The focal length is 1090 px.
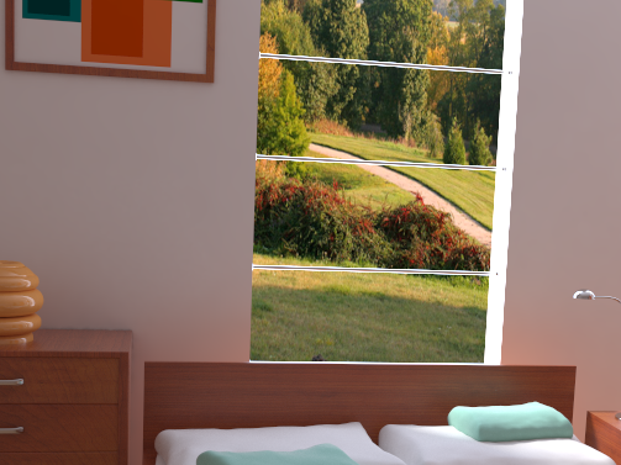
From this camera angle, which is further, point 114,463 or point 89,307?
point 89,307

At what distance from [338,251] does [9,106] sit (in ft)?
8.52

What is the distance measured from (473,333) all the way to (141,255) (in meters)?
2.76

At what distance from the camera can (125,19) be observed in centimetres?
359

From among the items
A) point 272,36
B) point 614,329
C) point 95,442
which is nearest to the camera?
point 95,442

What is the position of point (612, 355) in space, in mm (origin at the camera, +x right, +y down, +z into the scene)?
(1102, 448, 3905)

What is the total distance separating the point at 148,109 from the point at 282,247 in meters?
2.27

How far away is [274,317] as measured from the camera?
5.83 metres

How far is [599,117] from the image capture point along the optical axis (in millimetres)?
3835

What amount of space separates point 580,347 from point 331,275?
7.14 ft

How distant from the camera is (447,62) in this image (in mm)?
5856

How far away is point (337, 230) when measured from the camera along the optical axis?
231 inches

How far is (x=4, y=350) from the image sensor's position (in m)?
3.21

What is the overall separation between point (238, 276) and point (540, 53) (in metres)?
1.29

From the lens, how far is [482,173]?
19.4ft

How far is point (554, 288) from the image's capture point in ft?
12.7

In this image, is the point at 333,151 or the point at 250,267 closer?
the point at 250,267

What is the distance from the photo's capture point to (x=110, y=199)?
3628 mm

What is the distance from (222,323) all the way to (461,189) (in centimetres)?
252

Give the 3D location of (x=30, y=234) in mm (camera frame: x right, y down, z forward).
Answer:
(-896, 12, 3599)

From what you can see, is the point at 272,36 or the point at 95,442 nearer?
the point at 95,442

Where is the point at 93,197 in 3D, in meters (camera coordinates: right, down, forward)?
(-0.70, -0.11, 3.62)

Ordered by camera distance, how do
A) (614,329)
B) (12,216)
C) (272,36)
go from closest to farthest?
(12,216) < (614,329) < (272,36)
